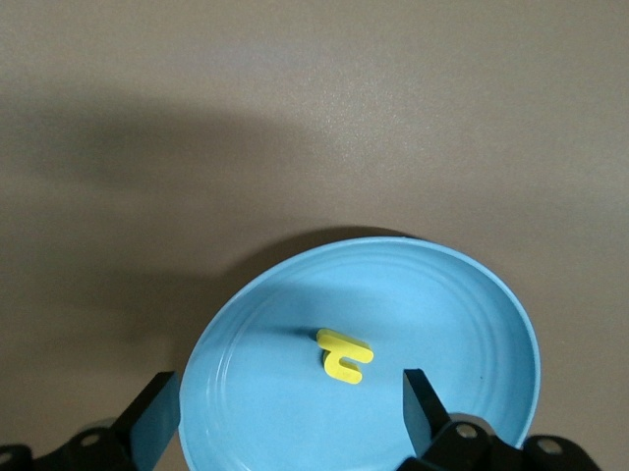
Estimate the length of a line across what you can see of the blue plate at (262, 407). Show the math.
Real size ≈ 17.9 cm
Opposite edges: (192, 354), (538, 354)
Size in the image = 538 - 192 = 346 px
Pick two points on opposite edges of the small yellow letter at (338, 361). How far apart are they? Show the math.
Real size ≈ 2.4 cm
Opposite edges: (333, 377), (348, 337)
Size in the image = √((348 - 333)² + (377 - 337)²) = 43 px
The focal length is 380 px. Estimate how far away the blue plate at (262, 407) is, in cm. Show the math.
Distance = focal length · real size / size in the image = 380 · 17.9 / 346 = 19.7 cm
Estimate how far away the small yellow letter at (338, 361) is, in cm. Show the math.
Distance = focal length · real size / size in the image = 380 · 2.4 / 43 = 21.2 cm
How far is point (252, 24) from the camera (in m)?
0.168
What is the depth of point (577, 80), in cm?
19.2
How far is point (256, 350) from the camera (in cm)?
20.4
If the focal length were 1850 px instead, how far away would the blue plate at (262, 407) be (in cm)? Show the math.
Distance = focal length · real size / size in the image = 1850 · 17.9 / 346 = 95.7 cm
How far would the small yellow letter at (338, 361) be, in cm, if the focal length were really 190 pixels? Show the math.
Distance = focal length · real size / size in the image = 190 · 2.4 / 43 = 10.6 cm
